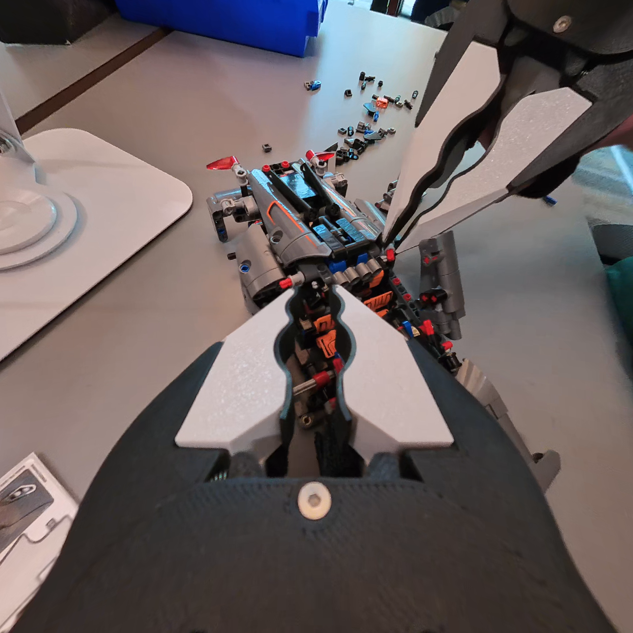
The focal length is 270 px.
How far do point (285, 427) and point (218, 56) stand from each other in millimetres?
506

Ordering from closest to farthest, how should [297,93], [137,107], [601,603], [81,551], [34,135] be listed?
[81,551], [601,603], [34,135], [137,107], [297,93]

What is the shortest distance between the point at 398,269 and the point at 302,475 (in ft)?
0.58

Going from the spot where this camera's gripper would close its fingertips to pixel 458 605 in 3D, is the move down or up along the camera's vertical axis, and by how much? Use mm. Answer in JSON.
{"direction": "down", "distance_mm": 57}

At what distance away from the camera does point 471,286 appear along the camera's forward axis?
0.24 m

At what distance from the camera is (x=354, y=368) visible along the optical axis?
0.08 meters

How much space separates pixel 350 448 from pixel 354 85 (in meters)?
0.47

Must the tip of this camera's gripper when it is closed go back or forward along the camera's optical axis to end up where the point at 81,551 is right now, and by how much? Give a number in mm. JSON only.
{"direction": "back", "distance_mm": 105}

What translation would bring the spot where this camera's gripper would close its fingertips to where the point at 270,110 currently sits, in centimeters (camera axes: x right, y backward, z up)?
(-5.7, -17.3, 23.6)

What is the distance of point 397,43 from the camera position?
47.4 cm

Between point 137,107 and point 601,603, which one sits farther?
point 137,107

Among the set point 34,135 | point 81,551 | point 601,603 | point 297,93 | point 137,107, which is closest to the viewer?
point 81,551

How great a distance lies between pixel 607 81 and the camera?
111mm

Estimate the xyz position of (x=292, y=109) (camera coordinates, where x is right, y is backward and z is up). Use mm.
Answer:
(-30, -332, 258)

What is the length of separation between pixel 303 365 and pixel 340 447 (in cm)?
5.1

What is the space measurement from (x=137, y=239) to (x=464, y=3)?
186.0 cm

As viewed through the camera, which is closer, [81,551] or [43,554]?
[81,551]

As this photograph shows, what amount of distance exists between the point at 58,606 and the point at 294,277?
0.437ft

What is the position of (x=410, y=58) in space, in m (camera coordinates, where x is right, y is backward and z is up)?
(0.160, -0.452, 0.439)

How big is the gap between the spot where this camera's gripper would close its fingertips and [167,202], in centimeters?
17.5

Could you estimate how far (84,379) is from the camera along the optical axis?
162mm

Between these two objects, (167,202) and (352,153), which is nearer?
(167,202)

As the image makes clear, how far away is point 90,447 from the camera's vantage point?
0.15 meters

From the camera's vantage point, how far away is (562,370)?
0.21 meters

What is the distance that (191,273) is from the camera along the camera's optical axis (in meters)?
0.21

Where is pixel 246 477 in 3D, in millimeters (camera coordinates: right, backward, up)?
(-15, -56, -34)

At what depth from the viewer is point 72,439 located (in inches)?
5.80
